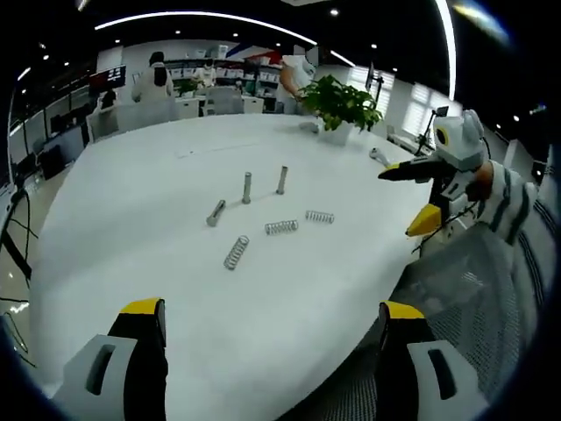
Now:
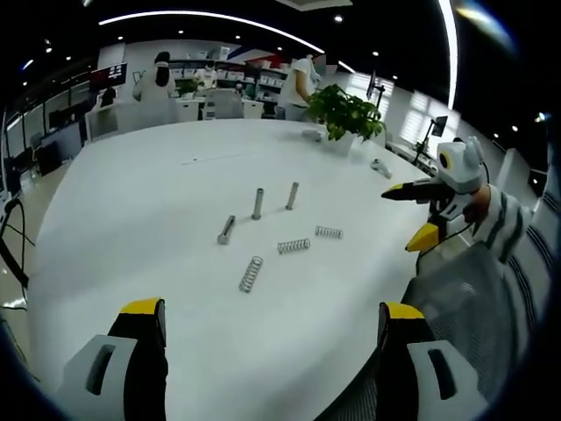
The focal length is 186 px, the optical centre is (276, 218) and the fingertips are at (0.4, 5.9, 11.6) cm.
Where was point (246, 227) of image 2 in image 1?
[236, 211]
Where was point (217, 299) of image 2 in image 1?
[202, 275]
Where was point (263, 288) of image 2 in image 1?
[249, 267]
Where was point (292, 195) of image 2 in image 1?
[282, 179]
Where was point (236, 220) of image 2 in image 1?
[226, 204]
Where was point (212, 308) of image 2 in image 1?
[197, 284]
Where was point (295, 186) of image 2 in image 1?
[285, 170]
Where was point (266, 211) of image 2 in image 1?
[256, 196]
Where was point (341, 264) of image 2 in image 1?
[331, 246]
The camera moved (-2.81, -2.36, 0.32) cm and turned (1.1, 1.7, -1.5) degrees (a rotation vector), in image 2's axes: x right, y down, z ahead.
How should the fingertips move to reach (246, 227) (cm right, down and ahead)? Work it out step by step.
In image 1: (236, 211)
Lens distortion: small
Corrected for the turn = (236, 211) rotated by (-1.1, -1.7, 1.5) degrees = (230, 213)
Parallax in x = 230 - 246 = -16 px
Pixels from centre = 230 - 276 = -46 px
Depth = (focal length * move right - pixels from centre * move ahead) / parallax = (186 * (-2.81) - (-46) * 0.32) / (-16) = (-522.66 - (-14.72)) / (-16) = -507.94 / (-16) = 31.7 cm
Right of the camera = (x - centre x) * depth / focal length = (246 - 276) * 31.7 / 186 = -5.1 cm
Down from the camera = (y - centre y) * depth / focal length = (227 - 218) * 31.7 / 186 = 1.5 cm
Offset = (right, down, depth) - fingertips = (-5.1, 1.5, 31.7) - (0.4, 5.9, 11.6) = (-5.5, -4.4, 20.1) cm
Would closing now pinch that exact spot? no
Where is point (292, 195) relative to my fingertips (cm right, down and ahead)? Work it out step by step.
In image 1: (282, 179)
Lens distortion: small
Corrected for the turn = (282, 179) rotated by (-1.1, -1.7, 1.5) degrees = (277, 183)
Parallax in x = 277 - 292 = -15 px
Pixels from centre = 277 - 276 = 1 px
Depth = (focal length * move right - pixels from centre * move ahead) / parallax = (186 * (-2.81) - 1 * 0.32) / (-15) = (-522.66 - 0.32) / (-15) = -522.98 / (-15) = 34.9 cm
Right of the camera: about 3.0 cm
Down from the camera: about -4.5 cm
Offset = (right, down, depth) - fingertips = (3.0, -4.5, 34.9) - (0.4, 5.9, 11.6) = (2.6, -10.4, 23.3) cm
Would closing now pinch that exact spot? no
